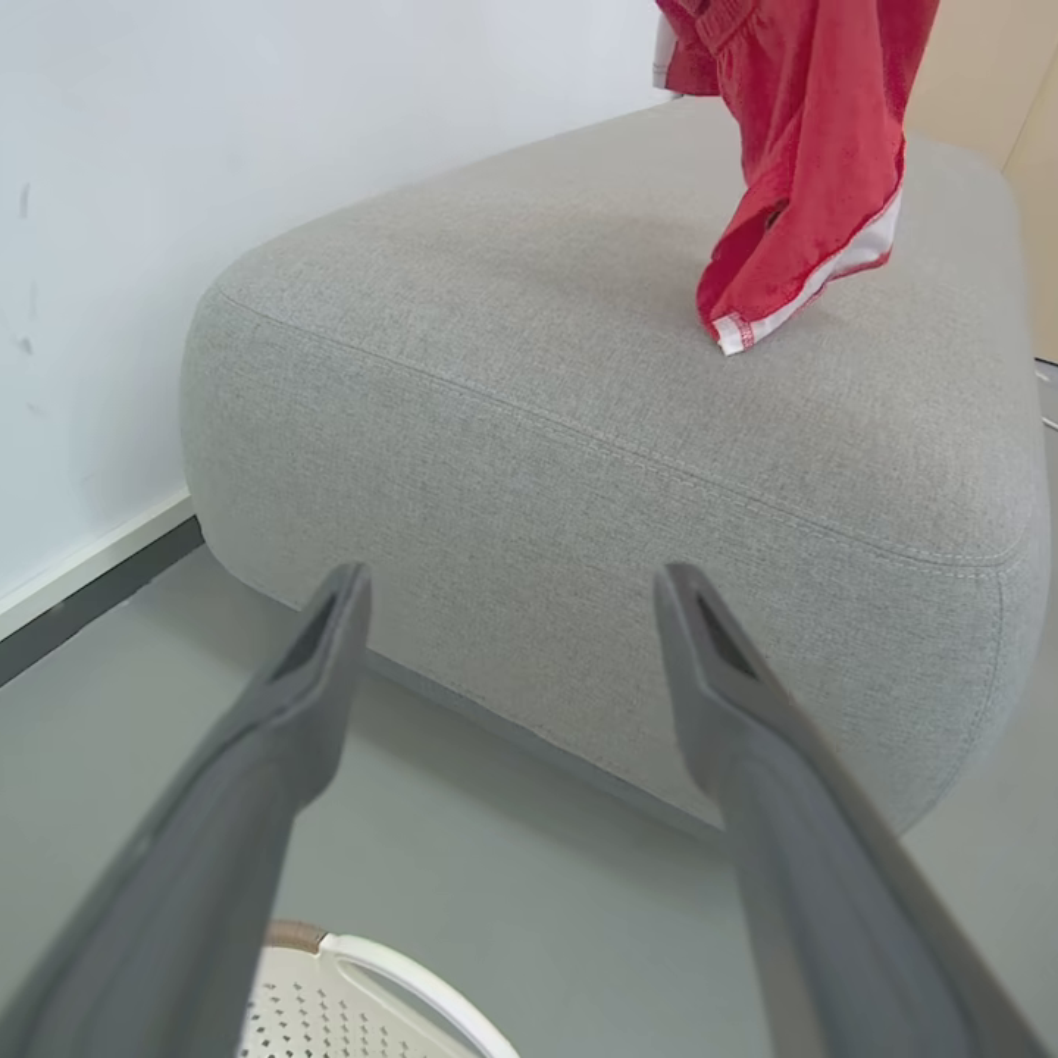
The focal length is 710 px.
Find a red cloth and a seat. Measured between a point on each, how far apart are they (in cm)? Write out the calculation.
Red cloth: pixel (816, 147), depth ≈ 33.1 cm
Seat: pixel (595, 443), depth ≈ 37.2 cm
Difference in the image plane ≈ 16.9 cm
Depth difference = 37.2 - 33.1 = 4.1 cm
Straight-line distance = √(difference in the image plane² + depth difference²) = √(16.9² + 4.1²) = 17.4 cm
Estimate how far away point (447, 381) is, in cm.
39.6
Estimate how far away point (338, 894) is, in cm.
49.0
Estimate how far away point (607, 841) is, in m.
0.540
